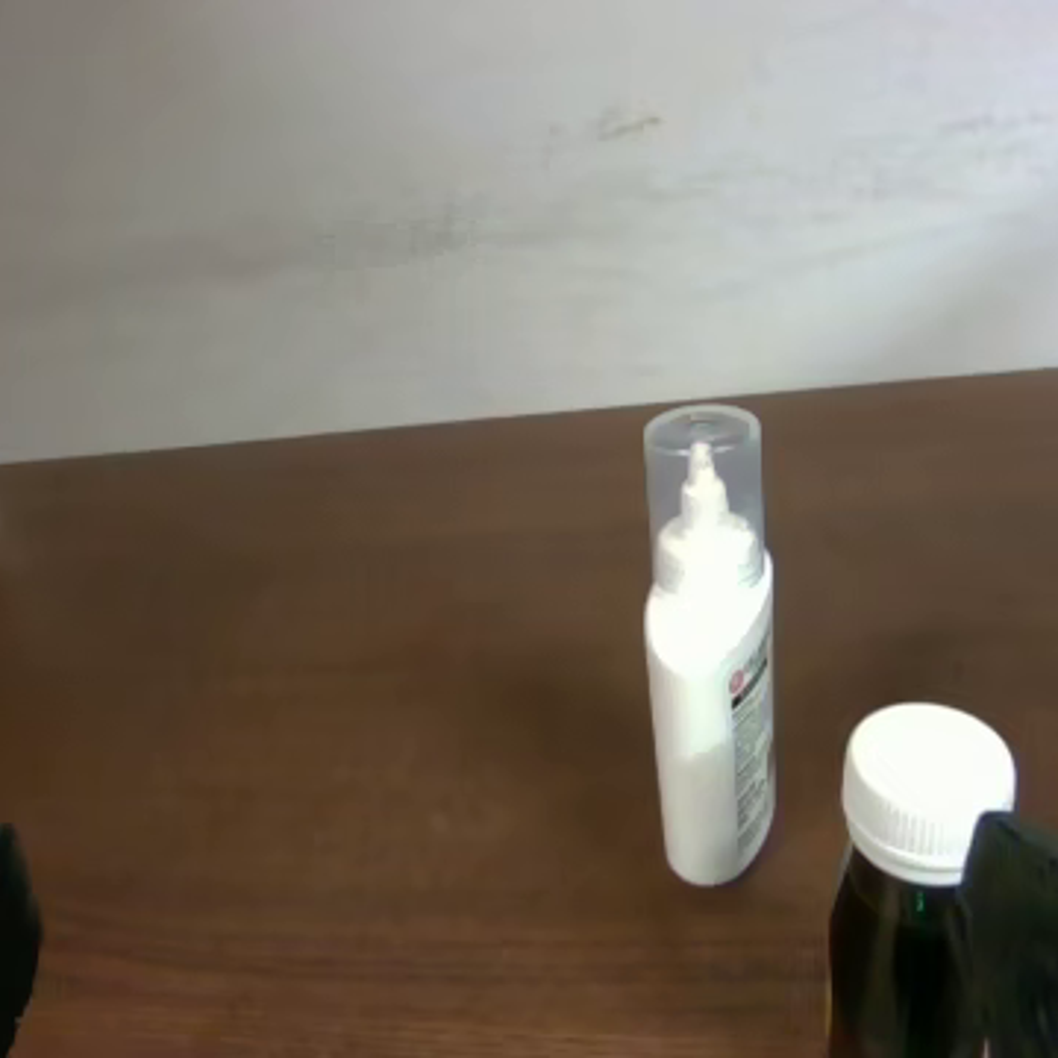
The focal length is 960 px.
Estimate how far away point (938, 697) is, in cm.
35.0
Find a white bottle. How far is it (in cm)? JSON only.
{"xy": [709, 603], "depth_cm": 24.5}
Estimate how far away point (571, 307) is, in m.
0.615
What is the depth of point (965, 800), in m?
0.170
